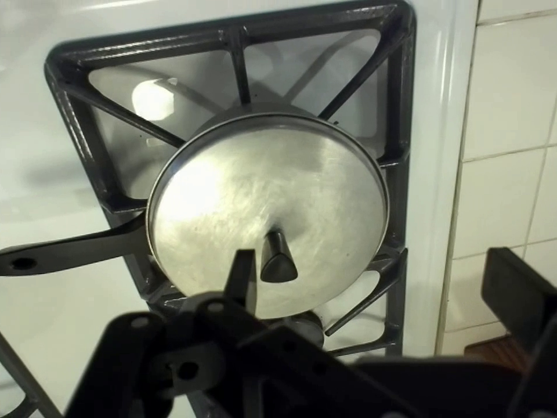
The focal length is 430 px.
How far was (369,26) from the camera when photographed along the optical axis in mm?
306

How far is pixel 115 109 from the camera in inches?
11.41

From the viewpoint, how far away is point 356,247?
29.2cm

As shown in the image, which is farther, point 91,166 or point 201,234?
point 91,166

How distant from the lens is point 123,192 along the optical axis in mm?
361

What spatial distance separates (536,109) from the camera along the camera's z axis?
0.358 m

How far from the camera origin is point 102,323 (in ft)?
1.427

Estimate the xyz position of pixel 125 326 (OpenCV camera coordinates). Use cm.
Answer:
(-3.8, 2.9, 10.7)

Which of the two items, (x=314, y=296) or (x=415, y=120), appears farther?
(x=415, y=120)

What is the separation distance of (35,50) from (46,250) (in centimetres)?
13.5

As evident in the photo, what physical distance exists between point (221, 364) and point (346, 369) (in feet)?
0.143

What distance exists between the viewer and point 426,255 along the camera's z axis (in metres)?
0.436

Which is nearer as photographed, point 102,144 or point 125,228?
point 125,228

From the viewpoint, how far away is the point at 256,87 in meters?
0.341

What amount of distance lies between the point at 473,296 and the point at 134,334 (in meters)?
0.452

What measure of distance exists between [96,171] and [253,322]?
0.899 ft

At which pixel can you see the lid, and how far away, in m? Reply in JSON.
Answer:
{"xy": [266, 174], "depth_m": 0.253}

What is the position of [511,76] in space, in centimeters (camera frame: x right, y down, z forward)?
(18.9, -10.7, 34.0)
